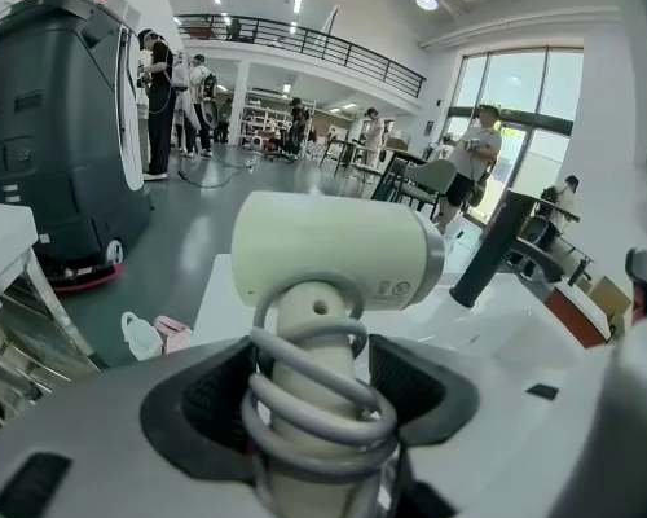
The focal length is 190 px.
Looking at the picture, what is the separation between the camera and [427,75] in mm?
4192

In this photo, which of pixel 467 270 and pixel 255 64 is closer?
pixel 467 270

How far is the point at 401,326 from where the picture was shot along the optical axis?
20.5 cm

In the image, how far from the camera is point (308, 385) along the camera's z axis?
0.257 ft

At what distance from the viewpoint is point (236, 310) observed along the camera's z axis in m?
0.161

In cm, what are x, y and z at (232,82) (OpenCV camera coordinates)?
(-244.2, -474.9, 374.9)

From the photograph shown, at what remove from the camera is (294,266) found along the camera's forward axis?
101 mm

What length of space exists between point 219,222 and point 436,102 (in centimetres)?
650.8

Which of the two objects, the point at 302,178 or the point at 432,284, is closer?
the point at 432,284

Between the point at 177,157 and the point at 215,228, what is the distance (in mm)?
2221

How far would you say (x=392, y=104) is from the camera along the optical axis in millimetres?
4636

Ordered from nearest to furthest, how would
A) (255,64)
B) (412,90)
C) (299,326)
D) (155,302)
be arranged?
(299,326) → (155,302) → (255,64) → (412,90)

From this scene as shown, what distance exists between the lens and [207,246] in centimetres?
92.3

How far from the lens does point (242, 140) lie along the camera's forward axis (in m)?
4.321

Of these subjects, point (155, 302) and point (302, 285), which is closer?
point (302, 285)

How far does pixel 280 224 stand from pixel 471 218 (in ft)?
17.380

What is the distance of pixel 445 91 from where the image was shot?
3.799 metres

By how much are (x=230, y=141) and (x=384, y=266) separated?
5617 millimetres

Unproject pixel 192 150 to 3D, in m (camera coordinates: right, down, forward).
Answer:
(-2.071, -1.682, 2.434)

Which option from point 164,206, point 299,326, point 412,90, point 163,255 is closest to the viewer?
point 299,326

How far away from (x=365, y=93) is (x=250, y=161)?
13.980 feet

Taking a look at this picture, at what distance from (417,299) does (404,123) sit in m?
7.348

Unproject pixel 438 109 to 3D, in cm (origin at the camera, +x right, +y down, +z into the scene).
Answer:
(330.1, -414.2, 418.2)
